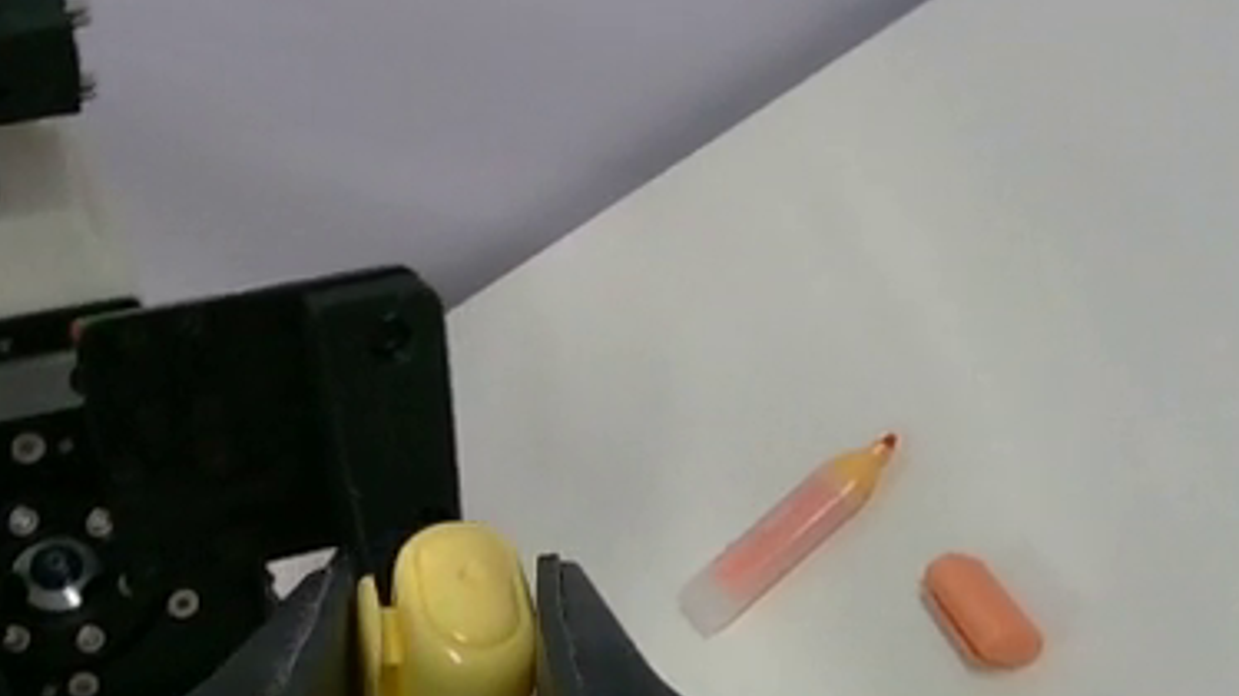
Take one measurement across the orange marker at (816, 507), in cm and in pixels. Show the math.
Physical size: about 10.5 cm
Endpoints: (689, 620), (895, 438)
Size in the image = sqrt((895 - 689)^2 + (620 - 438)^2) = 275 px
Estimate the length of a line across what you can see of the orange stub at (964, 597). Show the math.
Physical size: about 4.2 cm
Endpoints: (934, 562), (1019, 663)
Size in the image = sqrt((1019 - 934)^2 + (663 - 562)^2) = 132 px
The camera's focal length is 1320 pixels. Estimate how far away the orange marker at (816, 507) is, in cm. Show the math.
Depth = focal length * physical size / size in the image = 1320 * 10.5 / 275 = 50.4 cm
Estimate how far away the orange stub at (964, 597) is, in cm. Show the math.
Depth = focal length * physical size / size in the image = 1320 * 4.2 / 132 = 42.0 cm
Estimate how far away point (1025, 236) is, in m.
0.53
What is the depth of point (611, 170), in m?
0.74
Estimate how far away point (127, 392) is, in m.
0.22
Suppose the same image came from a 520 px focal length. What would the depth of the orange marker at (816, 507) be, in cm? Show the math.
Depth = focal length * physical size / size in the image = 520 * 10.5 / 275 = 19.9 cm
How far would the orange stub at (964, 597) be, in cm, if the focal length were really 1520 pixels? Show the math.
Depth = focal length * physical size / size in the image = 1520 * 4.2 / 132 = 48.4 cm
